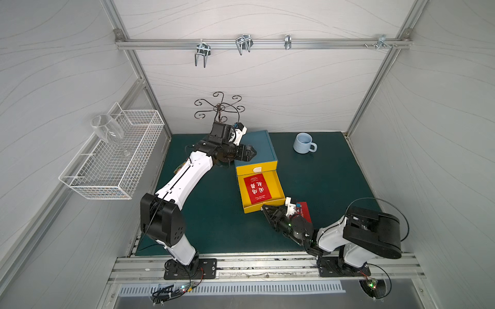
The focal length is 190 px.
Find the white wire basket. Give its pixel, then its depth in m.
(103, 169), 0.673 m
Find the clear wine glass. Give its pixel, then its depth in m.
(108, 130), 0.673 m
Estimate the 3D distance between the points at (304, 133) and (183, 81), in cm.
73.7
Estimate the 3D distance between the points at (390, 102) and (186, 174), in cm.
98.6
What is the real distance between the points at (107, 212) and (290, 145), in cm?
94.8
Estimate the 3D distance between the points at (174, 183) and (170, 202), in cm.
5.5
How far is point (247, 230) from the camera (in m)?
0.859
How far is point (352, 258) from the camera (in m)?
0.608
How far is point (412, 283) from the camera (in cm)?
73.1
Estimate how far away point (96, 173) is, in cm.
64.1
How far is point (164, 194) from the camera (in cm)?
46.4
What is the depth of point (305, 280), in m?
0.737
